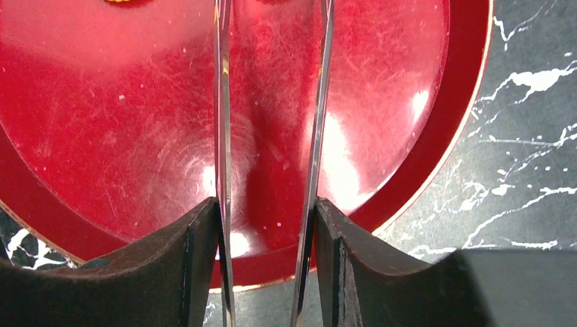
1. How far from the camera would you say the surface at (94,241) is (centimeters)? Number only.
18.8
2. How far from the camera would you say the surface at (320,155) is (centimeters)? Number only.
19.4
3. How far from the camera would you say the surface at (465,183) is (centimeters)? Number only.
20.0
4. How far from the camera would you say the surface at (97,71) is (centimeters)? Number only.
19.2
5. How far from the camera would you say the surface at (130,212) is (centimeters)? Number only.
19.7
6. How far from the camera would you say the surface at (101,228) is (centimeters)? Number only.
19.7
